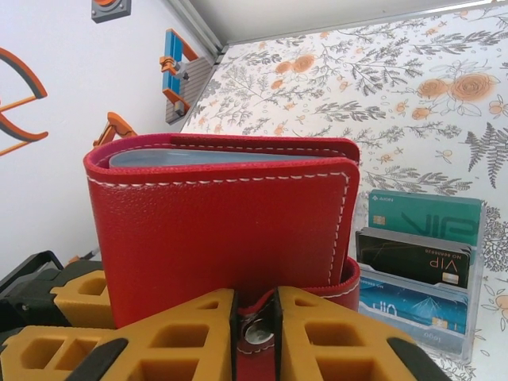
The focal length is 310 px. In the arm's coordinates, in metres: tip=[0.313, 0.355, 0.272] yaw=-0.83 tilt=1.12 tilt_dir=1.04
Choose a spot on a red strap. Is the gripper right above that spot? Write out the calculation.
Red strap: pixel (255, 349)
Where the gripper would land: (256, 303)
Error right in the picture ≈ -0.004 m
Error up in the picture ≈ -0.011 m
Picture right, in the arm's axes = (cos(yaw), sin(yaw)) = (cos(-0.83), sin(-0.83)) = (0.675, -0.738)
Picture up, in the arm's axes = (-sin(yaw), cos(yaw)) = (0.738, 0.675)
Move = error right * picture right + error up * picture up = -0.004 * (0.675, -0.738) + (-0.011) * (0.738, 0.675) = (-0.011, -0.004) m
New position = tip + move = (0.313, 0.355) + (-0.011, -0.004) = (0.302, 0.351) m
Length of the move = sqrt((-0.011)^2 + (-0.004)^2) = 0.012 m
Lined up (within 0.02 m)? 0.012 < 0.02, so yes
